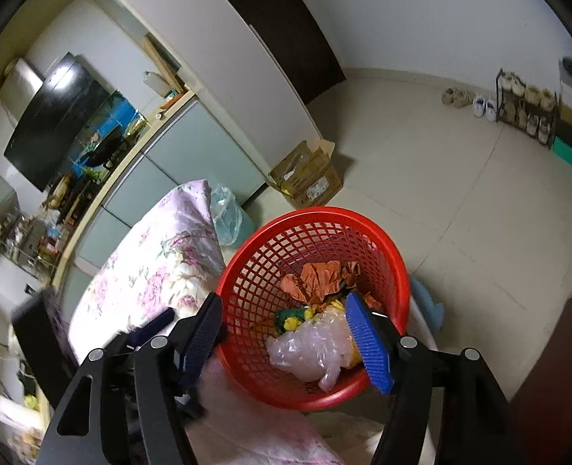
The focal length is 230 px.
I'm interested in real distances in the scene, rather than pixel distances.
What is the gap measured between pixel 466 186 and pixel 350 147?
0.714 meters

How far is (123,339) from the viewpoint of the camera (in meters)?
0.159

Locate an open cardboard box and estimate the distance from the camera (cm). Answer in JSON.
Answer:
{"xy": [309, 176], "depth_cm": 102.7}

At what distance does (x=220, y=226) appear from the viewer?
3.665 ft

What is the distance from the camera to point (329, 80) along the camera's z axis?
6.124ft

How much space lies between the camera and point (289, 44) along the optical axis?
1511mm

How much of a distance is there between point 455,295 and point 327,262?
661 mm

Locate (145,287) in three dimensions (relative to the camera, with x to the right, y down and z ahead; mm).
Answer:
(-228, 88, 323)

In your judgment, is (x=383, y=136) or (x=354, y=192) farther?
(x=383, y=136)

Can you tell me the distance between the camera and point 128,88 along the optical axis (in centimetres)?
107.6

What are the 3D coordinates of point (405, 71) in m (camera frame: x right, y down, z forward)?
(0.956, -1.303, 1.365)

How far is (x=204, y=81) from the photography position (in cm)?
72.5

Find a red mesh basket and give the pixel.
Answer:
[271,255]

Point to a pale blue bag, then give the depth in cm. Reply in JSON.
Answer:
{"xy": [226, 214], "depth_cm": 110.8}

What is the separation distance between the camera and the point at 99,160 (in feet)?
3.184

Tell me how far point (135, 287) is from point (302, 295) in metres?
0.298

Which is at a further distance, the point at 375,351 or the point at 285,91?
the point at 285,91

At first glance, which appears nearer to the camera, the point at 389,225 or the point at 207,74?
the point at 207,74

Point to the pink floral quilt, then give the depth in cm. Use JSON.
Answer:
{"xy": [150, 267], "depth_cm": 35.0}

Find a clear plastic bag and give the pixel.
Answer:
[309, 350]

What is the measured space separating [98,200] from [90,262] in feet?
1.339

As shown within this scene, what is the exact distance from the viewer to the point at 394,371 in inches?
2.47
